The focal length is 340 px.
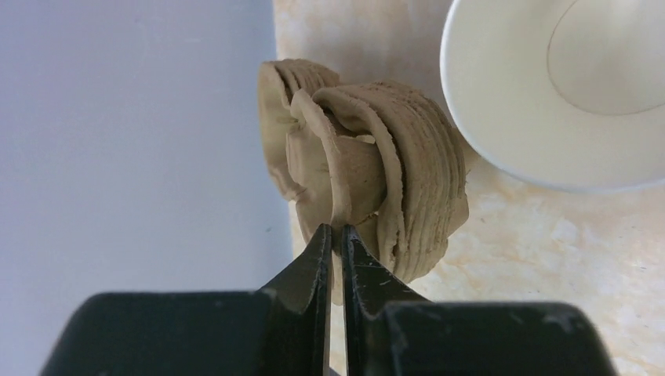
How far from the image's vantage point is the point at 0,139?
0.278m

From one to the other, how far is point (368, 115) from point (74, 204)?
12.72 inches

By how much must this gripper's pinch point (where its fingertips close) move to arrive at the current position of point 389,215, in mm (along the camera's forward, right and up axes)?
(8, 24, 7)

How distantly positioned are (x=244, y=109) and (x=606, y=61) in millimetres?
365

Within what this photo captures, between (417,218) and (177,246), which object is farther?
(177,246)

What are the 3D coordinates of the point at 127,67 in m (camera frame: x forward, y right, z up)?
(0.327, -0.205, 0.117)

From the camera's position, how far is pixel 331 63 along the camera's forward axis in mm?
320

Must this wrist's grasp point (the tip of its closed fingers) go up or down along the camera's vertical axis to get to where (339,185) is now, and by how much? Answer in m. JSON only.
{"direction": "up", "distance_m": 0.020}

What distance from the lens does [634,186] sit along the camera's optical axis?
9.5cm

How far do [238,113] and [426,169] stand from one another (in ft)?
1.055

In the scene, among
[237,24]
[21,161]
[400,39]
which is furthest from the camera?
[237,24]

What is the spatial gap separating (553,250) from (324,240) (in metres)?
0.187

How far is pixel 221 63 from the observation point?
39.0cm

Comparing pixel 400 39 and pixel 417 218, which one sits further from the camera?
pixel 400 39

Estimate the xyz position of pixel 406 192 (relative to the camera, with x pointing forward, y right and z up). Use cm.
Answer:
(16.0, 3.2, -0.2)

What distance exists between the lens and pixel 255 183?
1.544 ft

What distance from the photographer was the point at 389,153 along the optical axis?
0.501 ft

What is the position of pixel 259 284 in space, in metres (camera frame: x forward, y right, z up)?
(0.531, -0.123, -0.152)

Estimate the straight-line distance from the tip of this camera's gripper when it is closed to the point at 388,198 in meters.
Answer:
0.029

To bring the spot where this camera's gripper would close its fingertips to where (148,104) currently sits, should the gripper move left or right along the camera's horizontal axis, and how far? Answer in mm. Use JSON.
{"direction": "left", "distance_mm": 197}

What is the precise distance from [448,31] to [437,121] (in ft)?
0.194

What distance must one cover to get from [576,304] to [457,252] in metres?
0.087

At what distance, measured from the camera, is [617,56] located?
0.159 metres

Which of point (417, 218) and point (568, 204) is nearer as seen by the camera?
point (417, 218)

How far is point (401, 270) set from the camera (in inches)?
6.65

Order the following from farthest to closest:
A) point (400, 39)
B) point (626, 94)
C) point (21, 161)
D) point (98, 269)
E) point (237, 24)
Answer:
point (237, 24) > point (98, 269) > point (21, 161) > point (400, 39) > point (626, 94)

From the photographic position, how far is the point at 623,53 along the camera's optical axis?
15.7 cm
